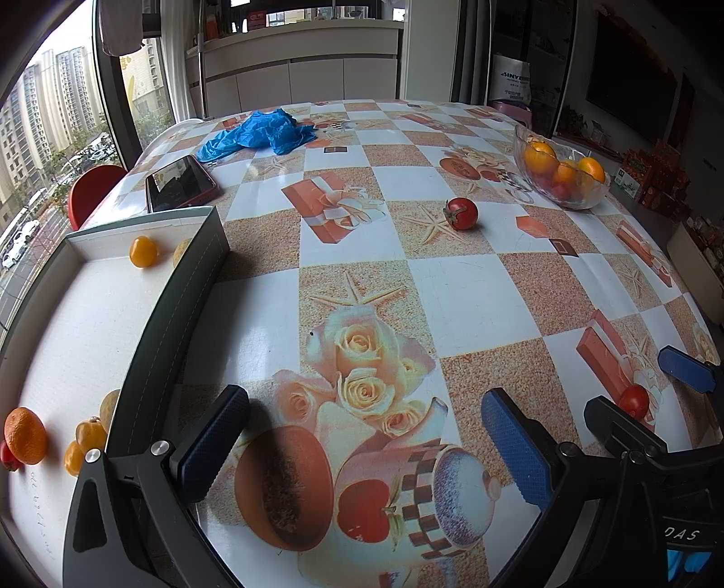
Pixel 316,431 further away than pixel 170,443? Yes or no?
yes
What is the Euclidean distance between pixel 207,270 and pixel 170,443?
10.7 centimetres
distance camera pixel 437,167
25.0 centimetres
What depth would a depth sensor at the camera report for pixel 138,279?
15.2 centimetres
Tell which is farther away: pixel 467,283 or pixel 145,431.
pixel 467,283
